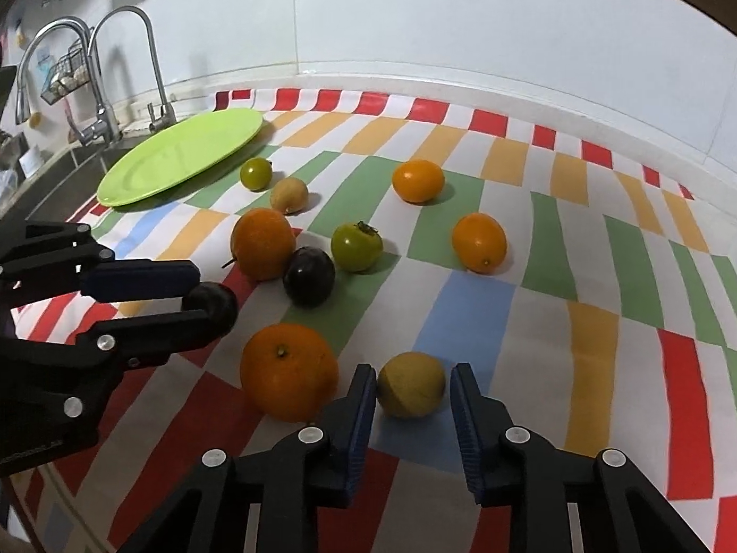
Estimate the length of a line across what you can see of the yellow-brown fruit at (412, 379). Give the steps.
Actual size ≈ 2.6 cm
Edge pixels: (412, 351), (412, 418)
Size in the image = 418 − 351 = 67 px
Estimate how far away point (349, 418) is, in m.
0.09
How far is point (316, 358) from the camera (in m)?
0.12
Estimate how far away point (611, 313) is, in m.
0.17
